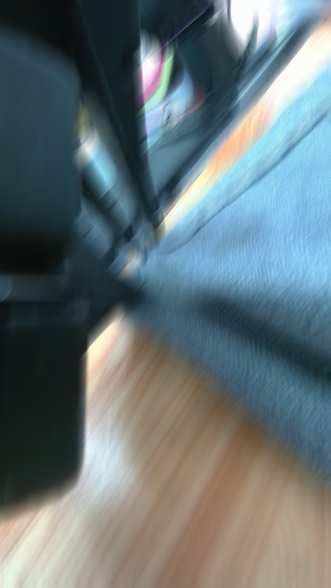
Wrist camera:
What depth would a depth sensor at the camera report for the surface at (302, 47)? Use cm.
31.2 cm
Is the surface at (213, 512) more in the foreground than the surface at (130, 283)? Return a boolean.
True
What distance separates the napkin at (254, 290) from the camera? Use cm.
9.7 cm
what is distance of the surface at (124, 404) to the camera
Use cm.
11.2 cm
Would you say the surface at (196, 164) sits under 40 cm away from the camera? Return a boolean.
True
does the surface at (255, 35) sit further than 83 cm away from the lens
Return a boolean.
False
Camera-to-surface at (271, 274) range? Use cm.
9.7 cm
